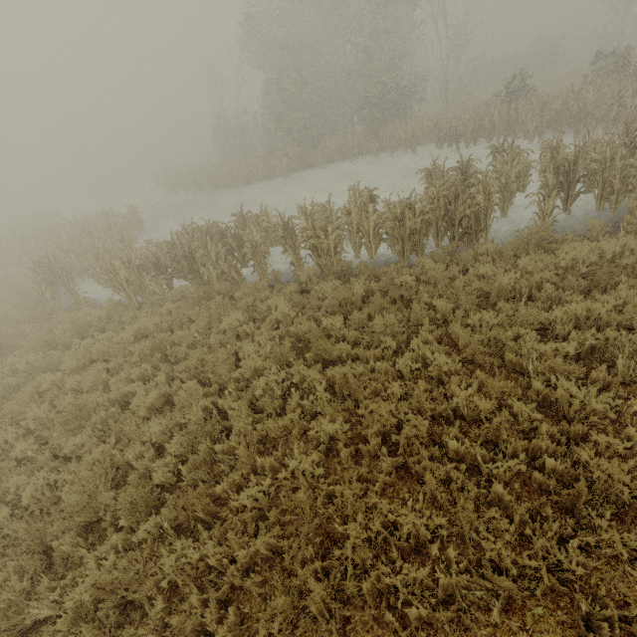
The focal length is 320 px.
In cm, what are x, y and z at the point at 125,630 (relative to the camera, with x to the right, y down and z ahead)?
(-228, 370, 378)

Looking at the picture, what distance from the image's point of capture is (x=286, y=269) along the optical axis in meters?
11.3

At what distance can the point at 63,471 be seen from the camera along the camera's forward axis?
607 centimetres

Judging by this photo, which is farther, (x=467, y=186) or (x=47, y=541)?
(x=467, y=186)

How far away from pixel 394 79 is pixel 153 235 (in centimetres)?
2069

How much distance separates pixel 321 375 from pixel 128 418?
12.8 feet

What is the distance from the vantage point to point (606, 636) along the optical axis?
2727 mm

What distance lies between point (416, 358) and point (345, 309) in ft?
7.72

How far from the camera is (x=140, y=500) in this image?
4.85 metres

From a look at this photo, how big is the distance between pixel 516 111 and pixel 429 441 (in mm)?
19880

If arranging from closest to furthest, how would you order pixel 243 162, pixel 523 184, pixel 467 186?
pixel 467 186 < pixel 523 184 < pixel 243 162

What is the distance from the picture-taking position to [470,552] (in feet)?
11.2

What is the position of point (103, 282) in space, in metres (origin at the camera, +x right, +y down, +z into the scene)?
(-9.73, -1.64, 14.38)

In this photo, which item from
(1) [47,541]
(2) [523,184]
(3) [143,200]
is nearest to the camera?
(1) [47,541]

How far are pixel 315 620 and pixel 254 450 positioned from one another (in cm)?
227

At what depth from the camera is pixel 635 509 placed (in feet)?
11.2

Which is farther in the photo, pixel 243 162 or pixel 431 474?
pixel 243 162

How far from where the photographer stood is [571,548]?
3.25 metres

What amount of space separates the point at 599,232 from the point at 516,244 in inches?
68.6

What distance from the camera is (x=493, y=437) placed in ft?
14.6

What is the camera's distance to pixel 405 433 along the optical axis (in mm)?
4363

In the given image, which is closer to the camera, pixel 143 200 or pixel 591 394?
pixel 591 394

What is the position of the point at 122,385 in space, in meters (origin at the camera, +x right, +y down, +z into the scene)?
(-4.45, 1.53, 7.25)
